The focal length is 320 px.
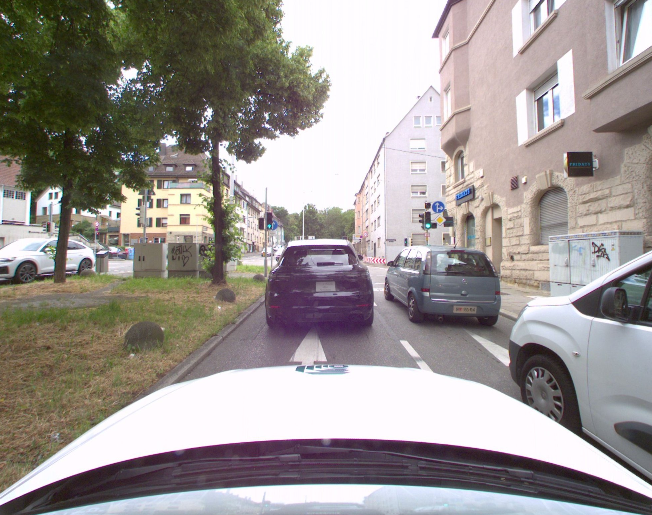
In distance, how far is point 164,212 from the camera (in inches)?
1953

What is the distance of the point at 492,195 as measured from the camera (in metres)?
13.1

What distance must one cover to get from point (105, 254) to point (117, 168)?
15.5ft

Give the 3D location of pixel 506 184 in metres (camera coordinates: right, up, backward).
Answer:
(6.75, 2.72, -12.13)

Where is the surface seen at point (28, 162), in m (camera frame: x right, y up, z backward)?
(-8.15, 2.57, -8.52)

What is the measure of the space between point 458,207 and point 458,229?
3.58ft

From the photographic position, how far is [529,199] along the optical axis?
10795 millimetres

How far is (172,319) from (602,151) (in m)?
10.4

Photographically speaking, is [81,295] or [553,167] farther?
[553,167]

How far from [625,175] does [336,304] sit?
7.33 metres

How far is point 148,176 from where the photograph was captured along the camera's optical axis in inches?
393

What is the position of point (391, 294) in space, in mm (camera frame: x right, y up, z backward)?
(1818, -1006, -9189)

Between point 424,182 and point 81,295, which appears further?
point 424,182

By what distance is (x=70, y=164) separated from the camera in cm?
924

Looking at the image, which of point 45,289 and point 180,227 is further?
point 180,227

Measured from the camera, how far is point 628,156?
7.28 meters

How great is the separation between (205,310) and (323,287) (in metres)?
2.79

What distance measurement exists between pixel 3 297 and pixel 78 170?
3.86m

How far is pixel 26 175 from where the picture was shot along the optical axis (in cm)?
831

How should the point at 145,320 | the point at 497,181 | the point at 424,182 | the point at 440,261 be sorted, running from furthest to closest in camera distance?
the point at 424,182 > the point at 497,181 > the point at 440,261 > the point at 145,320

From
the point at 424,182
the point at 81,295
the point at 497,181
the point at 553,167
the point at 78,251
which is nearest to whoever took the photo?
the point at 81,295

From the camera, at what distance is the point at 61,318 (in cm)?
511

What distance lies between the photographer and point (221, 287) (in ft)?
32.0
